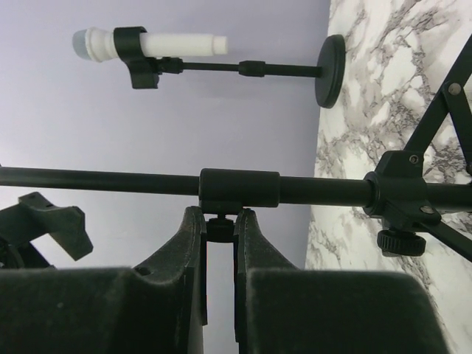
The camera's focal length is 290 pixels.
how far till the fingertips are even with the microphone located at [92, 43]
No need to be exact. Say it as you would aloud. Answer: thirty-four centimetres
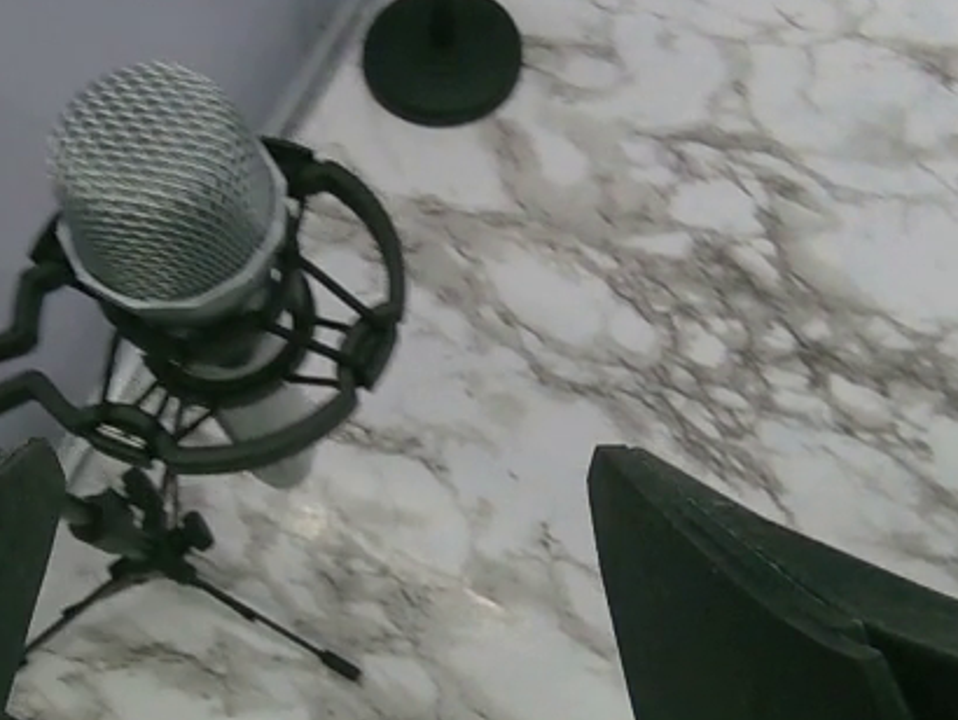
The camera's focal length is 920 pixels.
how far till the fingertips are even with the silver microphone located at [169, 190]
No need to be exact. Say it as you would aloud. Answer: six centimetres
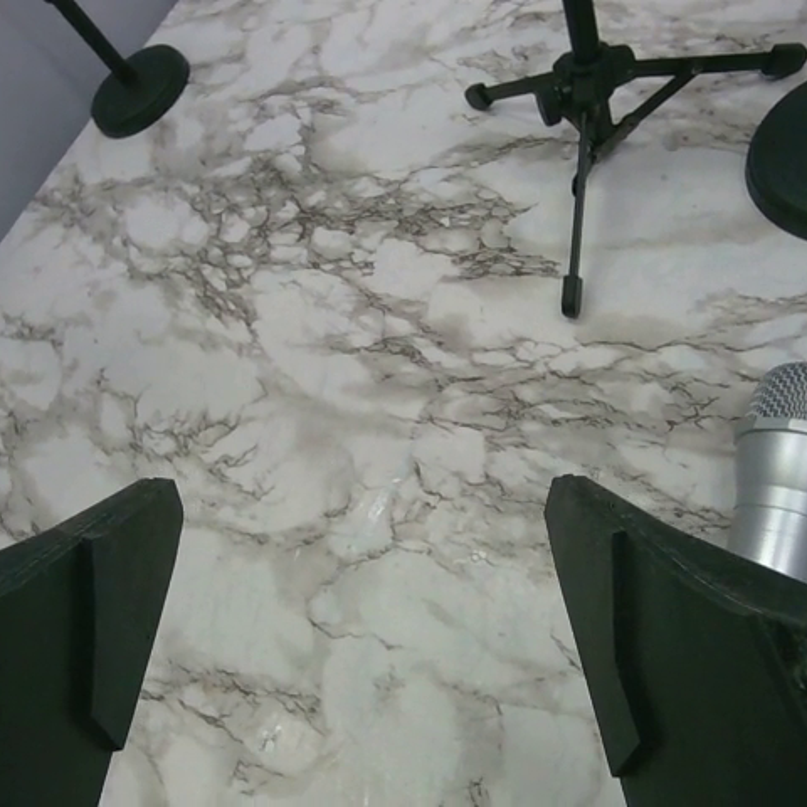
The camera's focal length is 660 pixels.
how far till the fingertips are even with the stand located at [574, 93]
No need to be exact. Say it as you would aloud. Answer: twenty-six centimetres
